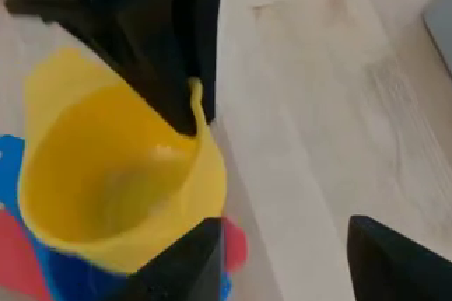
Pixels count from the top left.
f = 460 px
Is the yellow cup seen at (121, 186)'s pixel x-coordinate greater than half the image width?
no

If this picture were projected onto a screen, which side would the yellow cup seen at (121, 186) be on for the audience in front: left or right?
left

